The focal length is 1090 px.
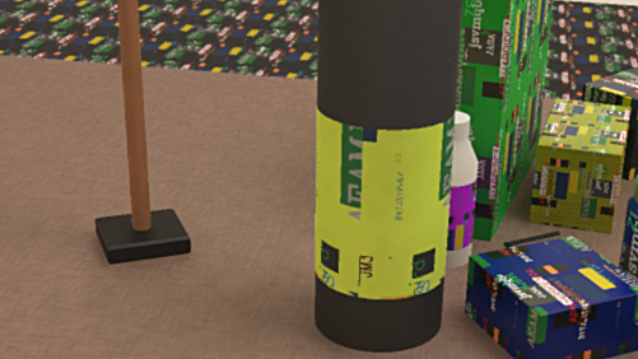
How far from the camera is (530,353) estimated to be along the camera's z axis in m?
0.681

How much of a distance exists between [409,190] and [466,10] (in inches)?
7.81

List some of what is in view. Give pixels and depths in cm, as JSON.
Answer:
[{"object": "box", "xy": [555, 304], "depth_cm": 67.6}]

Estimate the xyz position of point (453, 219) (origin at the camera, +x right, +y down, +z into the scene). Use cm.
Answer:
(10.1, 3.0, 80.7)

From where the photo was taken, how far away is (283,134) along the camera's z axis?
1.090 m

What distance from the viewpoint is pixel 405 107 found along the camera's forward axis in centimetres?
64.6

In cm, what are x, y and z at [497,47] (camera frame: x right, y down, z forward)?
(13.3, -9.8, 80.7)

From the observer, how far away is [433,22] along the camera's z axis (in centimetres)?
63.2

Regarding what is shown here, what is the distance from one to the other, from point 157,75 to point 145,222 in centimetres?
44.6

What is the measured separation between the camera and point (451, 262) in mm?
821

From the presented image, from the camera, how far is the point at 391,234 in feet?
2.221

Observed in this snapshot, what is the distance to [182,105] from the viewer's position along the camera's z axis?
45.95 inches

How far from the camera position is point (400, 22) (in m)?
0.625

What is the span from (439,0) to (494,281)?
0.643ft
